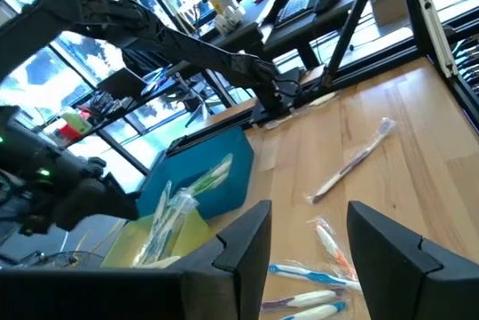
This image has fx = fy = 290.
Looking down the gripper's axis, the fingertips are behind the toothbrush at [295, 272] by 20 centimetres.
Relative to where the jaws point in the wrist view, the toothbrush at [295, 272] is 20 centimetres down.
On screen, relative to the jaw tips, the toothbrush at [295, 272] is lower.
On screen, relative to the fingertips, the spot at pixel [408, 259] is lower.
